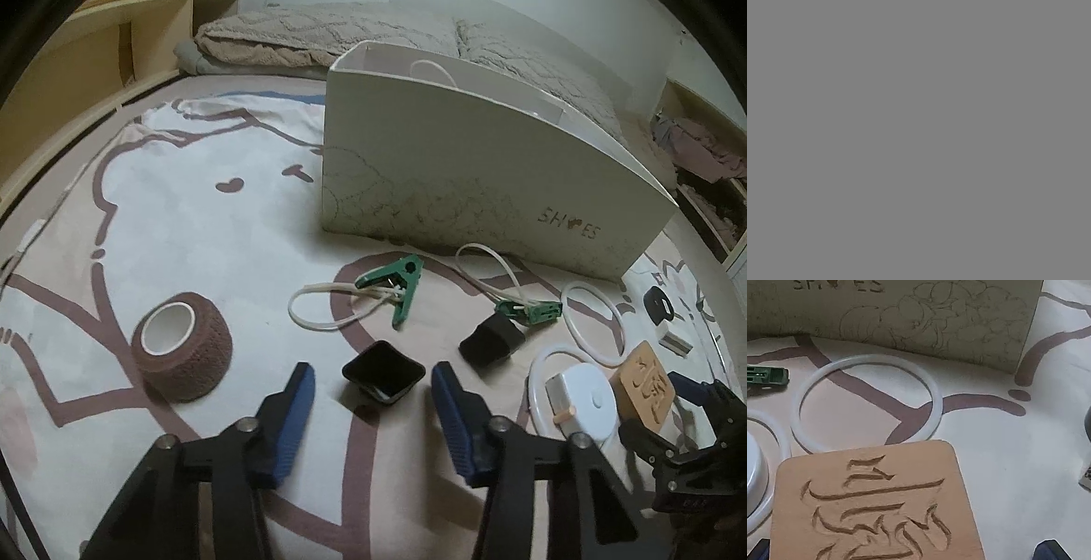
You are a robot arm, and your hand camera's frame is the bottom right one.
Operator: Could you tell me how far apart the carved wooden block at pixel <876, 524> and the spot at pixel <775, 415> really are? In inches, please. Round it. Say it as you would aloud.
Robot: four inches
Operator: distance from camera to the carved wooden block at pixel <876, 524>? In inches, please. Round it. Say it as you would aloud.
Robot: four inches
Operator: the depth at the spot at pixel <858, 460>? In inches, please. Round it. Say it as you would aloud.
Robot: four inches
